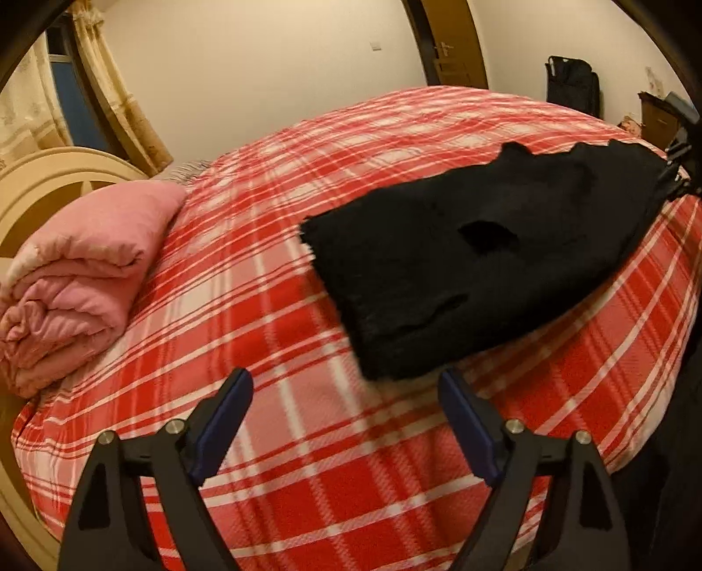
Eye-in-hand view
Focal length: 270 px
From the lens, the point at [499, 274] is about 5.5 in away.
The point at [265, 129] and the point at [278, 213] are 77.1 in apart.
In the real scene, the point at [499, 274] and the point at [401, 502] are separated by 5.5 in, point to point.
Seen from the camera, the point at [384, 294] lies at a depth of 6.2 in.
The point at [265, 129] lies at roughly 69.8 in from the camera.
